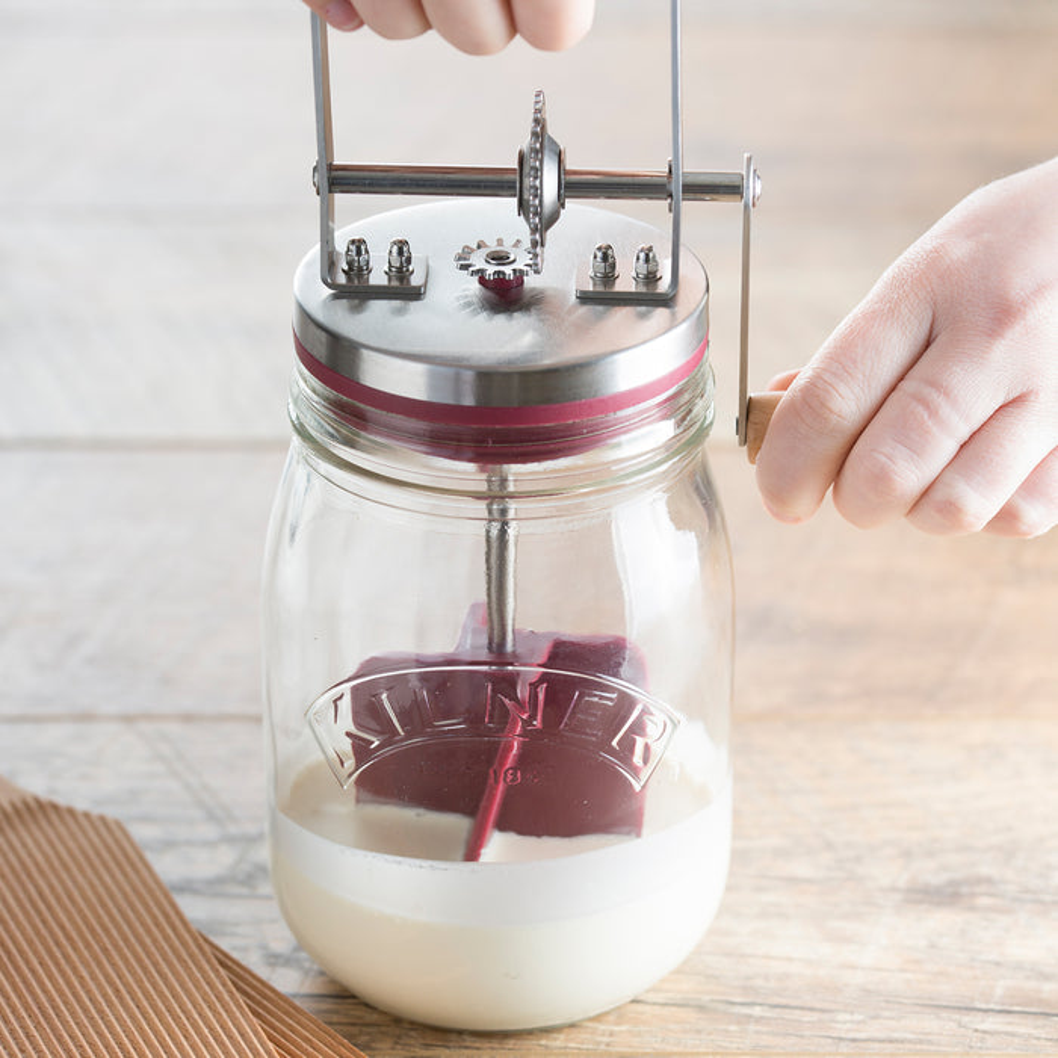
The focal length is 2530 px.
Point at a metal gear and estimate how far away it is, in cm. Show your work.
Position in the image: (540, 182)
Opposite edges: (538, 272), (540, 91)
Size in the image = √((540 − 538)² + (272 − 91)²) = 181 px
Physical size ≈ 4.0 cm
Distance = focal length × physical size / size in the image = 2530 × 4.0 / 181 = 55.9 cm
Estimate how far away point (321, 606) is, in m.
0.618
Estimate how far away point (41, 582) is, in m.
0.800
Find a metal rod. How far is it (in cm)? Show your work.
Position in the image: (508, 183)
Opposite edges: (318, 177), (741, 186)
Size in the image = √((741 − 318)² + (186 − 177)²) = 423 px
Physical size ≈ 9.7 cm
Distance = focal length × physical size / size in the image = 2530 × 9.7 / 423 = 58.0 cm
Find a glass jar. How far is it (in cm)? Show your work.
Position in the image: (501, 638)
Opposite edges: (494, 1025), (501, 215)
Size in the image = √((501 − 494)² + (1025 − 215)²) = 810 px
Physical size ≈ 19.3 cm
Distance = focal length × physical size / size in the image = 2530 × 19.3 / 810 = 60.3 cm
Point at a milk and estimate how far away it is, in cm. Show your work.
Position in the image: (493, 904)
Opposite edges: (280, 900), (715, 909)
Size in the image = √((715 − 280)² + (909 − 900)²) = 435 px
Physical size ≈ 10.4 cm
Distance = focal length × physical size / size in the image = 2530 × 10.4 / 435 = 60.5 cm
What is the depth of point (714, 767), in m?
0.635
